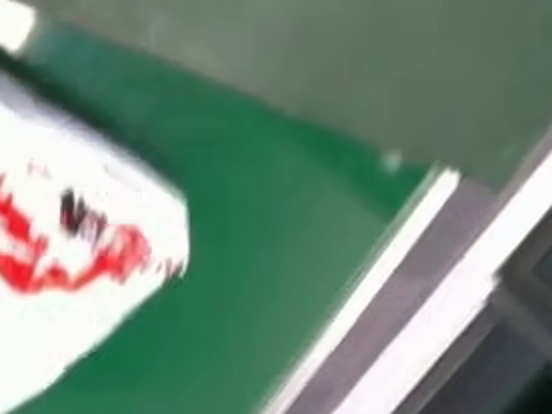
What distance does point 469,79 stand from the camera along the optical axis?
62.0 centimetres

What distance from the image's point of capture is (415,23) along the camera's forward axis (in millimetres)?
542

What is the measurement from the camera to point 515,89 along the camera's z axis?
666 millimetres

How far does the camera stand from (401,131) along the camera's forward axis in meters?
0.608

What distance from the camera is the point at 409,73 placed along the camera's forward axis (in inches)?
22.51

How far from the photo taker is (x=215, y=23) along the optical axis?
1.426 feet
